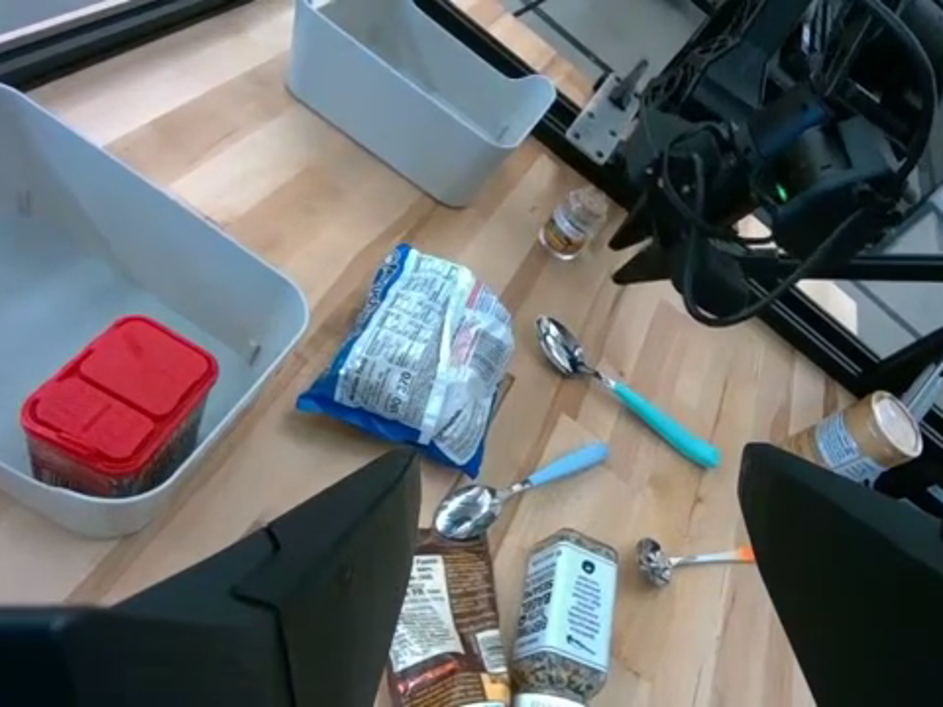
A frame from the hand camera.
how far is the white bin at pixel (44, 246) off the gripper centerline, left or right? 27.5 cm left
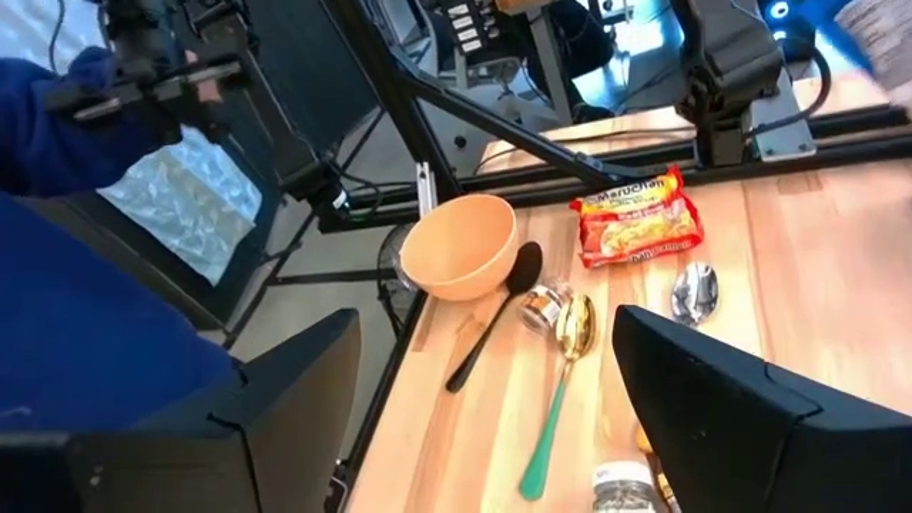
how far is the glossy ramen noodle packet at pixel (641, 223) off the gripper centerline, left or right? 19.6 cm right
